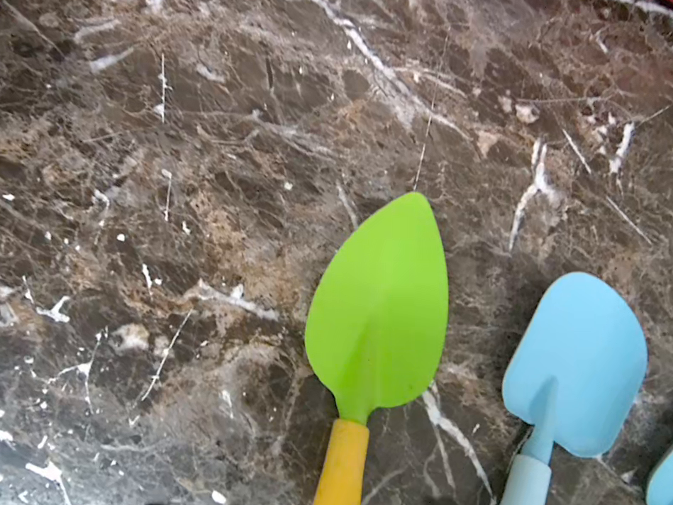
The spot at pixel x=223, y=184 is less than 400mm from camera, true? Yes
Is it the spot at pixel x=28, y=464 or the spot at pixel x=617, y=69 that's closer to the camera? Looks like the spot at pixel x=28, y=464.
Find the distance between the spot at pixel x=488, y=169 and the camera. It's about 288mm away.
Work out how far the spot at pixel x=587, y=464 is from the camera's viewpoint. Close to 274mm.
